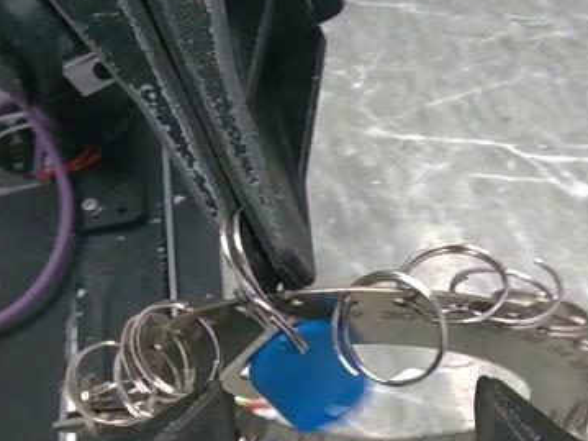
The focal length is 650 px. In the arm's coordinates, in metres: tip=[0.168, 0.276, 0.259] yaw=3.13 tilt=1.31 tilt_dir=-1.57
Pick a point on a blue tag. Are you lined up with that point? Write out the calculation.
Blue tag: at (307, 387)
Where the gripper would land if it went straight down: (352, 391)
Error right in the image ~ -0.009 m
Error up in the image ~ -0.003 m
Image right, in the arm's axes = (cos(yaw), sin(yaw)) = (cos(3.13), sin(3.13)) = (-1.000, 0.012)
Image up, in the arm's axes = (-sin(yaw), cos(yaw)) = (-0.012, -1.000)
Move = error right * image right + error up * image up = -0.009 * (-1.000, 0.012) + (-0.003) * (-0.012, -1.000) = (0.009, 0.003) m
Target = tip + move = (0.168, 0.276) + (0.009, 0.003) = (0.177, 0.279) m
Distance to move = sqrt(0.009**2 + 0.003**2) = 0.009 m
Lined up (within 0.02 m)? 0.009 < 0.02, so yes
